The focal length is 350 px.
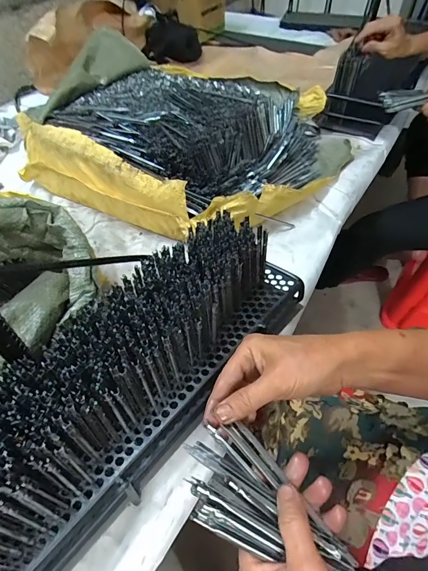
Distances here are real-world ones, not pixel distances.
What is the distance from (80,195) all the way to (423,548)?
29.27 inches

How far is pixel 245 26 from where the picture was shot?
1474 millimetres

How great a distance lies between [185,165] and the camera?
57.9 centimetres

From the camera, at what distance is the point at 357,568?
9.91 inches

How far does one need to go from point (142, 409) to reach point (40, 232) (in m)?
0.280

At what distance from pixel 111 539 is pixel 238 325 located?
25.4 centimetres

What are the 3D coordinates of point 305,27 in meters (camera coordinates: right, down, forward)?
(0.370, -1.046, 1.455)

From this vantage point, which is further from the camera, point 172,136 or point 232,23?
point 232,23

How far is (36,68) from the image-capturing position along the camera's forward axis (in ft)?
3.630

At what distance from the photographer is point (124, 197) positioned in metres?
0.603

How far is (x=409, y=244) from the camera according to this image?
87.4 cm

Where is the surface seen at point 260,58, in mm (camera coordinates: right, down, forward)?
(153, -750, 1177)

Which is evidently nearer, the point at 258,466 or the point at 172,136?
the point at 258,466

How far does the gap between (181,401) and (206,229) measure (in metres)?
0.202

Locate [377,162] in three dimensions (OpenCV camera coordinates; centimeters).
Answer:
(36.1, -27.0, 79.0)

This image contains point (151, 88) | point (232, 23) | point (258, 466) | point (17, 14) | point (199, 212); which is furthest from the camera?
point (232, 23)

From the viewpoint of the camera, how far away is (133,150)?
0.581 m

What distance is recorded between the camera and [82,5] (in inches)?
41.98

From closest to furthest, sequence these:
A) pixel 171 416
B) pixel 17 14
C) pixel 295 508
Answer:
pixel 295 508, pixel 171 416, pixel 17 14

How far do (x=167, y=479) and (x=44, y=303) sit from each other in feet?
0.816

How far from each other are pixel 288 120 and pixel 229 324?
591 millimetres

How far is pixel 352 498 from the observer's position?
39.0cm

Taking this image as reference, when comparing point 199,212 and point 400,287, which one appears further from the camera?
point 400,287
